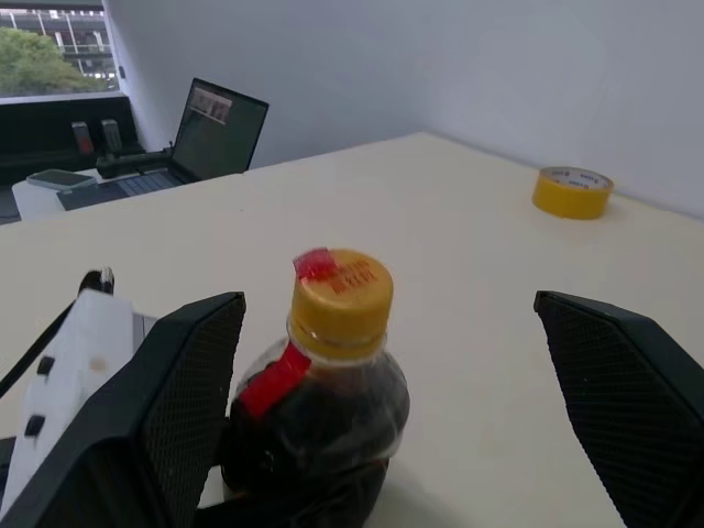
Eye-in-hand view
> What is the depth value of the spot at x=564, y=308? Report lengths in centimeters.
9.2 centimeters
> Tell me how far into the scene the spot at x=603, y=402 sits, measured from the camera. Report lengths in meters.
0.079 meters
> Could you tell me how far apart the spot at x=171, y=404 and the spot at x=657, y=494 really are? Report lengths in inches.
2.9 inches
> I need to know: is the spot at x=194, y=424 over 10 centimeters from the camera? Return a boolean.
false
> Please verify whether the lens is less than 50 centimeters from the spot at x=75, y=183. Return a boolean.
false
